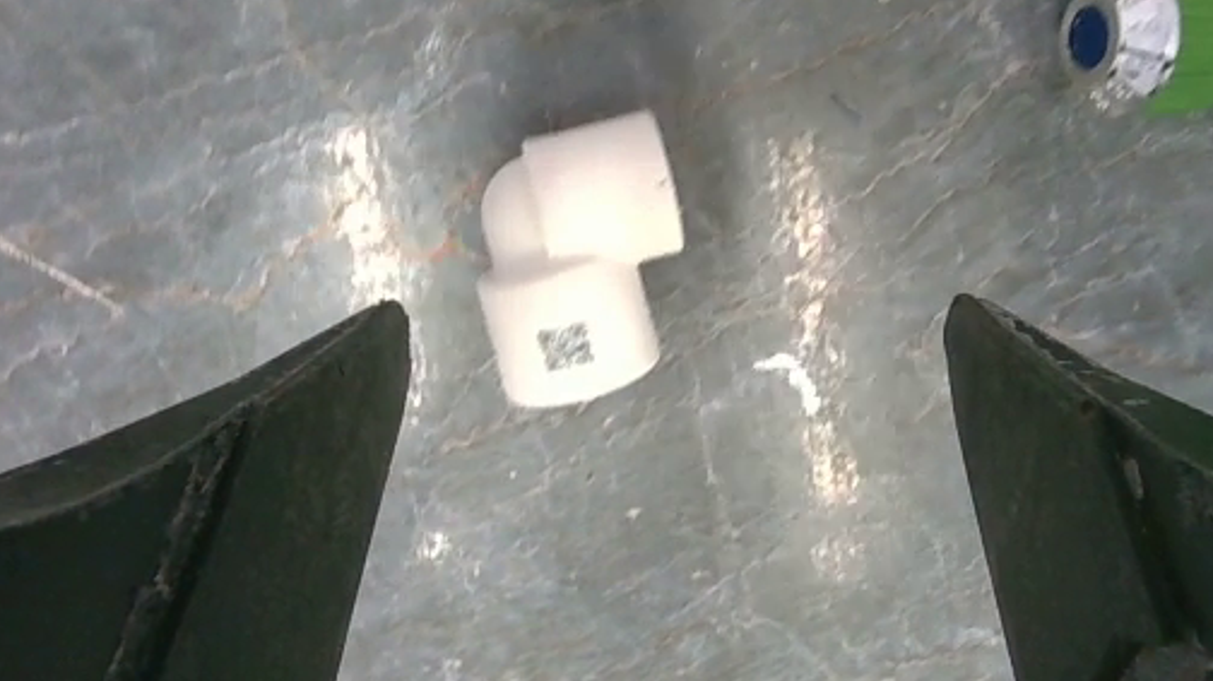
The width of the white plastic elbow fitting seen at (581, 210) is 4.7 centimeters.
